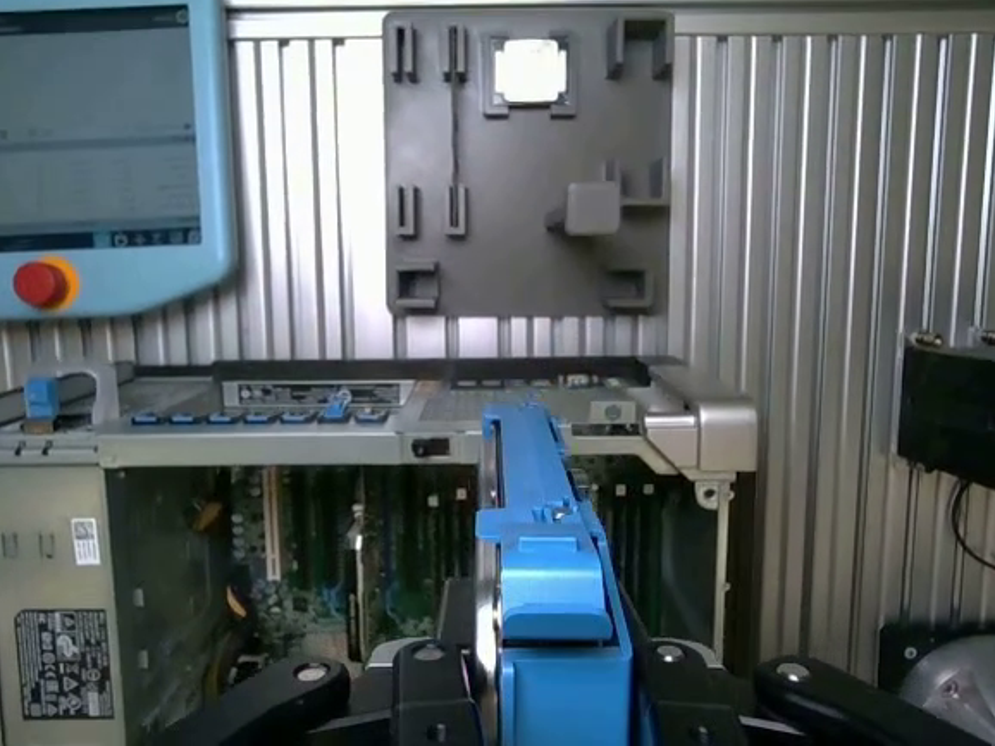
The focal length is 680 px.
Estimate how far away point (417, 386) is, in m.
0.48
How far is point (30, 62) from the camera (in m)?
0.46
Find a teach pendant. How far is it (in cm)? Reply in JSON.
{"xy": [71, 145], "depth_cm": 46.4}
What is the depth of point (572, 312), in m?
0.51
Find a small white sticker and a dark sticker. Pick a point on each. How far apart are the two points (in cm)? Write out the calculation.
Small white sticker: at (83, 541), depth ≈ 35.7 cm
Dark sticker: at (62, 665), depth ≈ 36.6 cm
Difference in the image plane ≈ 7.3 cm
Depth difference = 36.6 - 35.7 = 0.9 cm
Total distance = sqrt(difference in the image plane^2 + depth difference^2) = sqrt(7.3^2 + 0.9^2) = 7.4 cm
